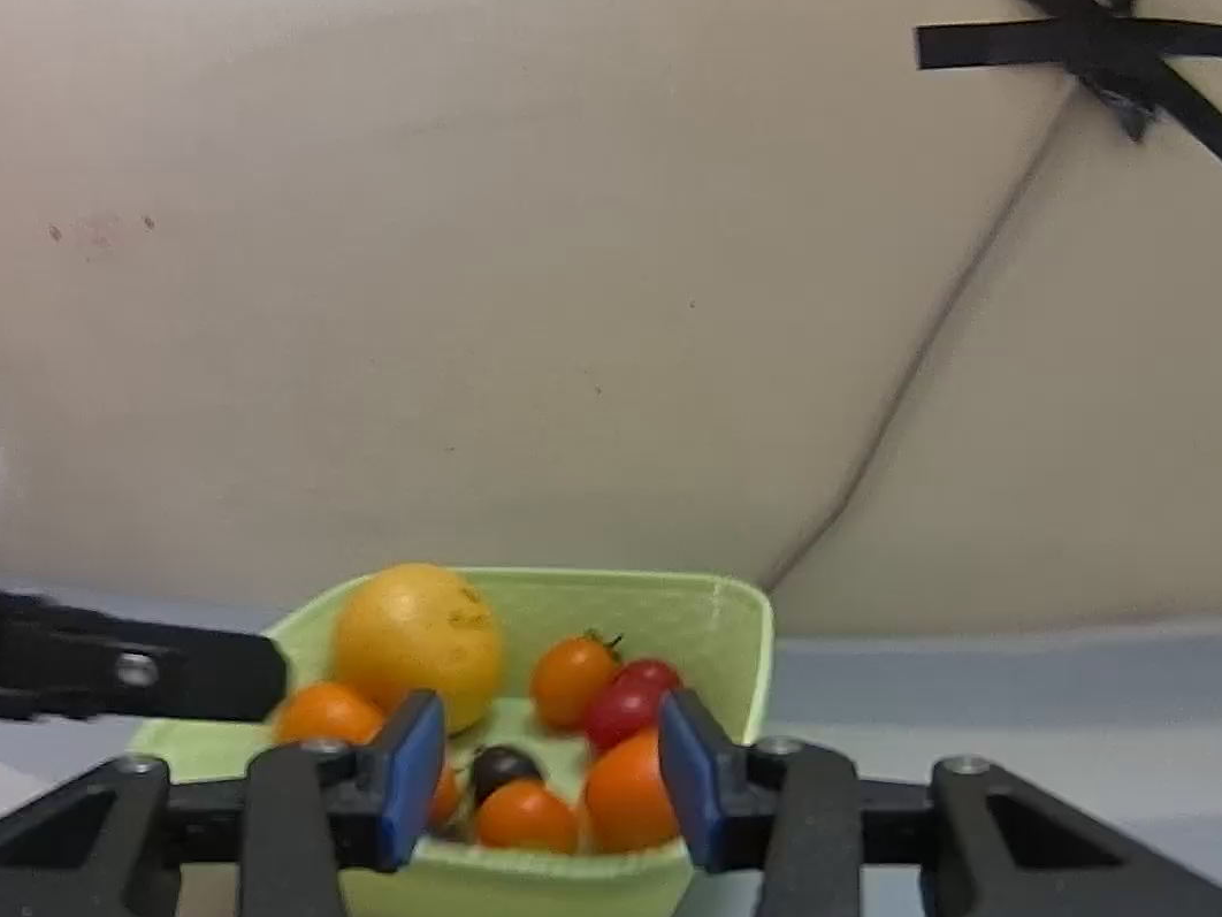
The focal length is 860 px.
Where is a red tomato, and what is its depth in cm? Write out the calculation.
Position in the image: (626, 704)
Edge pixels: (584, 731), (660, 689)
Size in pixels = √((660 - 584)² + (731 - 689)²) = 87 px
True size ≈ 3.0 cm
Depth = focal length × true size / size in pixels = 860 × 3.0 / 87 = 29.7 cm
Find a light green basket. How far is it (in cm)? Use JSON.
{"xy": [710, 627], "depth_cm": 31.1}
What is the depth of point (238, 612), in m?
0.462
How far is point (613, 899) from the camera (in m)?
0.179
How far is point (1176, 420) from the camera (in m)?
0.301
